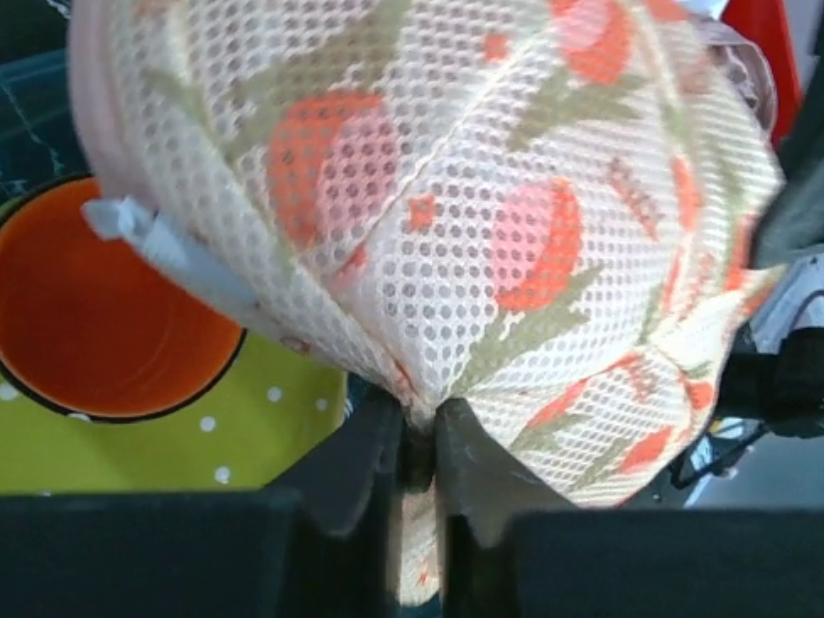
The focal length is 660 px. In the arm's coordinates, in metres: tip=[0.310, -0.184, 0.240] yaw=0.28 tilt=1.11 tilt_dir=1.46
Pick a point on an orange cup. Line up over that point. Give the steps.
Orange cup: pixel (93, 335)
Spot straight below the gripper: (422, 388)
Error right in the picture ≈ -0.030 m
Error up in the picture ≈ 0.019 m
Picture right, in the arm's axes = (cos(yaw), sin(yaw)) = (cos(0.28), sin(0.28)) = (0.961, 0.276)
Picture up, in the arm's axes = (-sin(yaw), cos(yaw)) = (-0.276, 0.961)
Move = error right × picture right + error up × picture up = -0.030 × (0.961, 0.276) + 0.019 × (-0.276, 0.961) = (-0.034, 0.010) m
Goal = tip + move = (0.310, -0.184) + (-0.034, 0.010) = (0.276, -0.174) m
Distance to move = √((-0.034)² + 0.010²) = 0.035 m
Lined up to begin with (within 0.02 m)? 0.035 ≥ 0.02, so no
